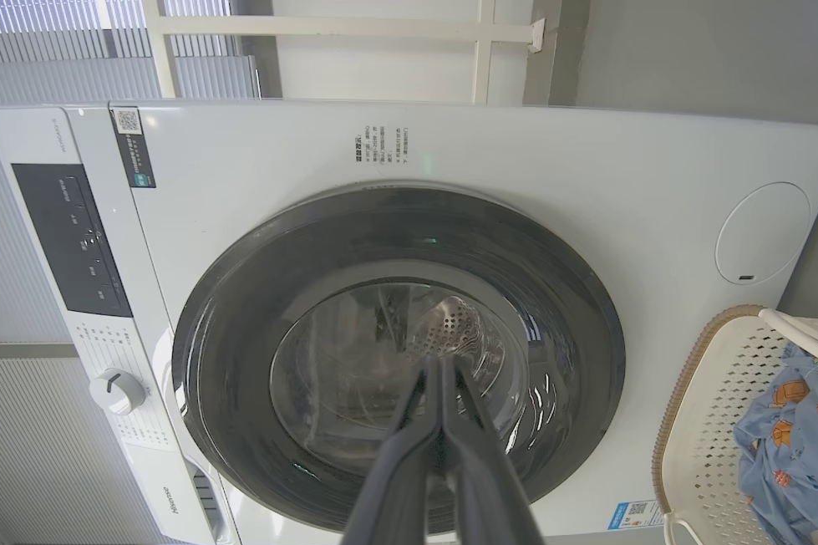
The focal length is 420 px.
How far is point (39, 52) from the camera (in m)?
1.03
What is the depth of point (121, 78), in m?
1.07
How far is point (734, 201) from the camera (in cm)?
38.2
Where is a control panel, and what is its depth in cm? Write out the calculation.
Pixel: (73, 241)
Endpoints: (46, 164), (97, 314)
Size in pixels = sqrt((97 - 46)^2 + (314 - 164)^2) = 158 px
Actual size: about 14.6 cm
Distance = focal length * actual size / size in pixels = 420 * 14.6 / 158 = 38.8 cm
